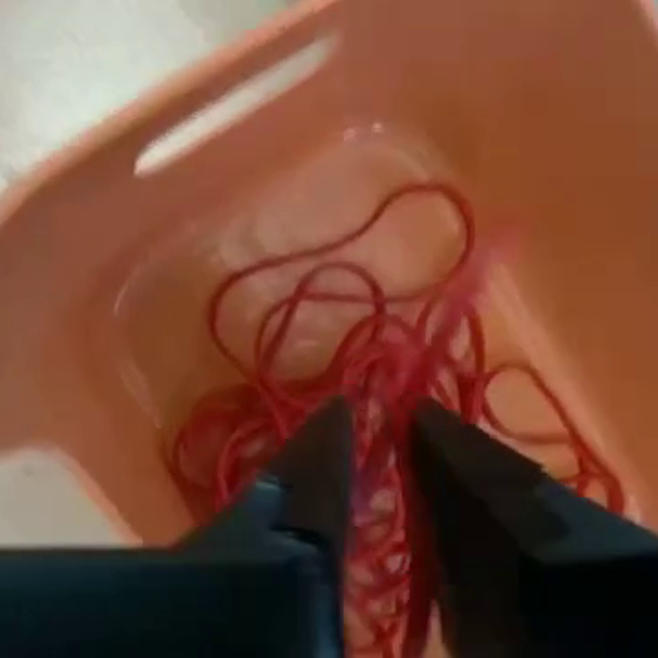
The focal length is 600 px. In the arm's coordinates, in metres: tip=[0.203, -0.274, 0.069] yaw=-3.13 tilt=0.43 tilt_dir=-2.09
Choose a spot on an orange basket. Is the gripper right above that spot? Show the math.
Orange basket: at (520, 99)
Going straight down, the gripper lands at: (294, 391)
Gap right in the picture ≈ 0.046 m
Gap up in the picture ≈ 0.075 m
Picture right, in the arm's axes = (cos(yaw), sin(yaw)) = (cos(-3.13), sin(-3.13)) = (-1.000, -0.012)
Picture up, in the arm's axes = (-sin(yaw), cos(yaw)) = (0.012, -1.000)
Move = gap right × picture right + gap up × picture up = 0.046 × (-1.000, -0.012) + 0.075 × (0.012, -1.000) = (-0.045, -0.076) m
Target = tip + move = (0.203, -0.274) + (-0.045, -0.076) = (0.158, -0.350) m
Length of the move = √((-0.045)² + (-0.076)²) = 0.088 m
Lined up (within 0.02 m)? 0.088 ≥ 0.02, so no
